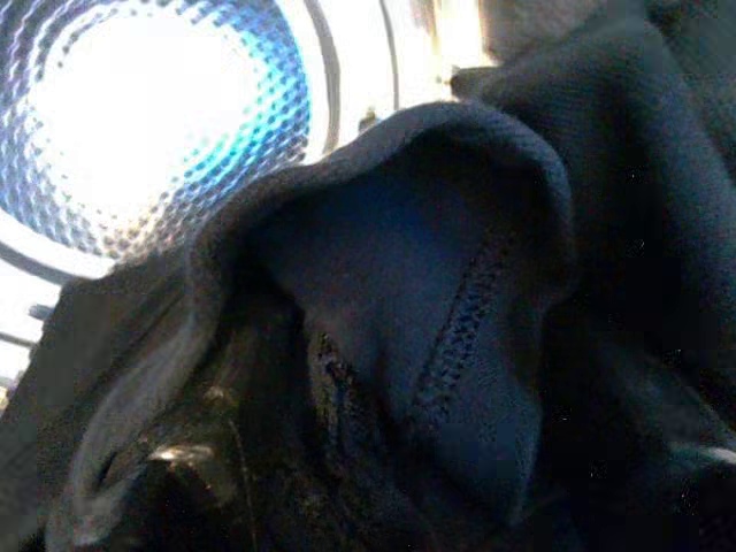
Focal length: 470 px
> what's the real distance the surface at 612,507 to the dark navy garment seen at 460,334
Around 3.1 centimetres.
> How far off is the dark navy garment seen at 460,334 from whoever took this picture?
It's roughly 7.7 centimetres from the lens.
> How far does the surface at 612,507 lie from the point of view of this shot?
I'd estimate 6.2 centimetres.
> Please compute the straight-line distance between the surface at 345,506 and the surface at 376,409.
Roughly 1.7 centimetres.
